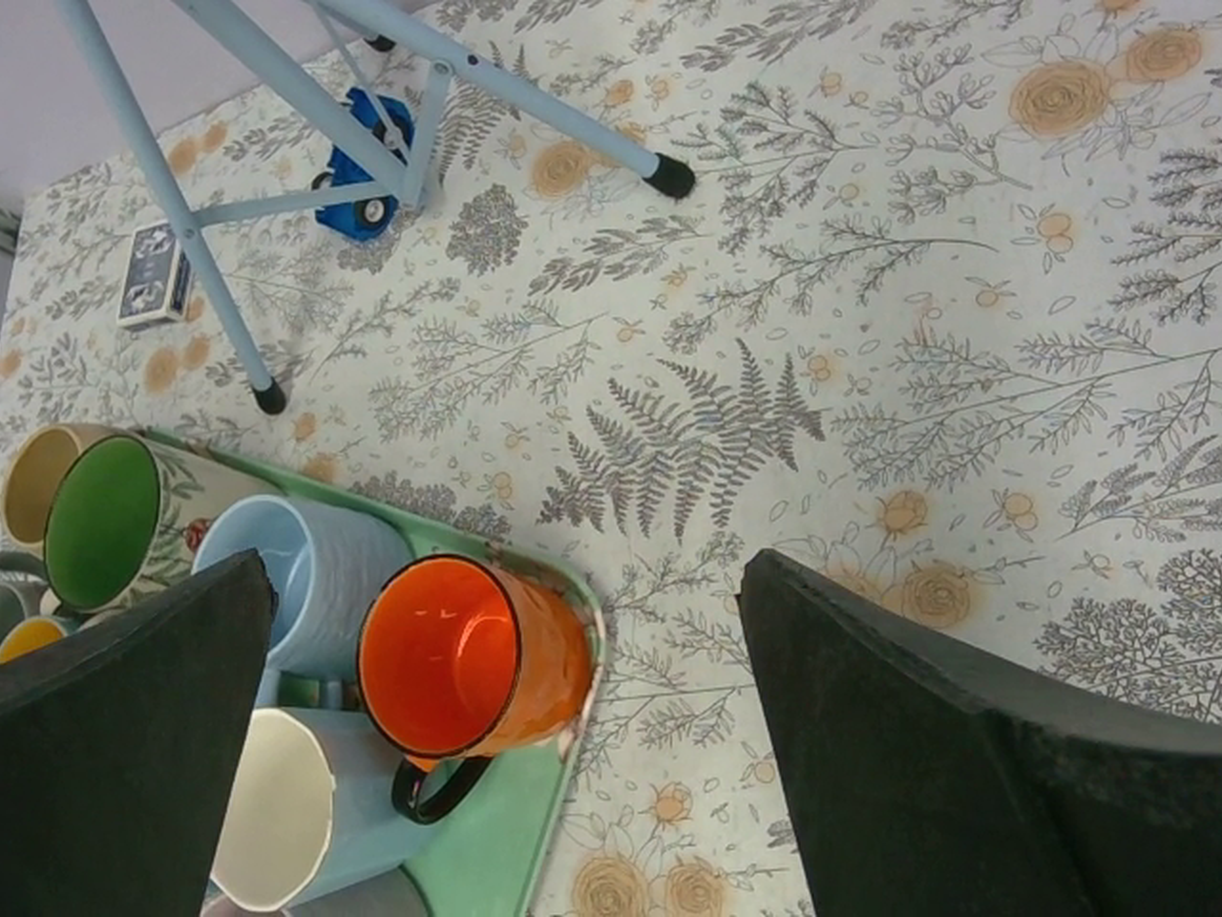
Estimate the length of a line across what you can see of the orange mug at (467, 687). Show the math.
True span ≈ 9.4 cm
Edge pixels: (389, 583), (513, 748)
Apparent span = √((513 − 389)² + (748 − 583)²) = 206 px
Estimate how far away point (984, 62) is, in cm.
40.4
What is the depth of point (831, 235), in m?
0.42
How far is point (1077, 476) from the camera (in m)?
0.34
